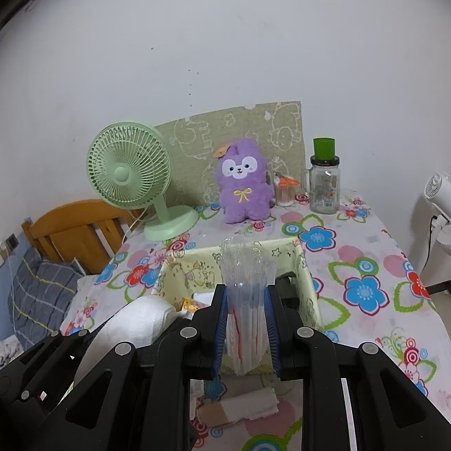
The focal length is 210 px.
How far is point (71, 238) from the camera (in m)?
0.765
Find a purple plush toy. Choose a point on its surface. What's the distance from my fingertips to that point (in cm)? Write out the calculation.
Where the fingertips would meet: pixel (247, 296), depth ≈ 12.9 cm
Purple plush toy: pixel (246, 193), depth ≈ 51.0 cm
Ahead = object depth - fingertip depth = 51.0 - 12.9 = 38.1 cm
Right of the fingertips ≈ 0.1 cm
Down from the fingertips ≈ -14.4 cm
Distance = sqrt(ahead^2 + right^2 + down^2) = sqrt(38.1^2 + 0.1^2 + (-14.4)^2) = 40.7 cm
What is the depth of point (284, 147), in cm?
56.4
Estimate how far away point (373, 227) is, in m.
0.435
